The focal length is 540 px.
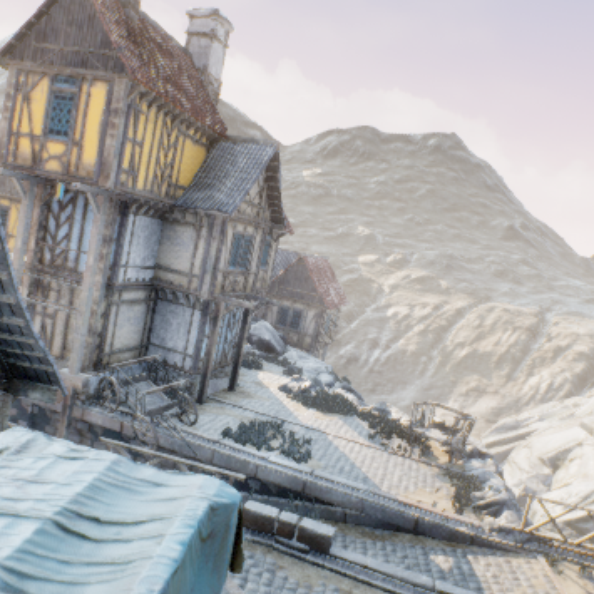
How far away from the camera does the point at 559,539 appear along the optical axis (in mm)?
14065

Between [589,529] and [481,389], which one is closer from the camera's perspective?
[589,529]

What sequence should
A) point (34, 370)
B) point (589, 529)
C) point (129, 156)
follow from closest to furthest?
point (34, 370) < point (129, 156) < point (589, 529)

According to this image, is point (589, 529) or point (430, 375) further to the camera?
point (430, 375)

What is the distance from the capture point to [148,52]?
16706mm

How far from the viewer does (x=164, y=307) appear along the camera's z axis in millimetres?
20100

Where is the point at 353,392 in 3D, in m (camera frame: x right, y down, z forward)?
(2.75, 4.72, 26.43)

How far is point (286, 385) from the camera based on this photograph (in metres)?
24.0

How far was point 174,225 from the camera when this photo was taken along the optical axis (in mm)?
19222

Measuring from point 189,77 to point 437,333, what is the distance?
52.0m

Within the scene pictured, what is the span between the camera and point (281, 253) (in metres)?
37.5

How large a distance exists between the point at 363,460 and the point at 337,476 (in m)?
1.95

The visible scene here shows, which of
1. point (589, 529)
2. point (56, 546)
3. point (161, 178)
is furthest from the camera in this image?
point (589, 529)

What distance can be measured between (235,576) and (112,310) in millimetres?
10158

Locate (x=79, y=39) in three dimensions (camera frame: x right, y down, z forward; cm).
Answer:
(-625, -735, 1520)

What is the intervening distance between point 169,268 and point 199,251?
4.48 feet

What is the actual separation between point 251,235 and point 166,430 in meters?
8.41

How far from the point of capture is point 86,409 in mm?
16787

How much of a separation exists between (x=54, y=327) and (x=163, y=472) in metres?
12.6

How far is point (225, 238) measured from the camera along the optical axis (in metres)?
19.2

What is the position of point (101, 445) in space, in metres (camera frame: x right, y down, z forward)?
(-6.35, 4.81, 16.97)

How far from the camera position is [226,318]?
21192mm
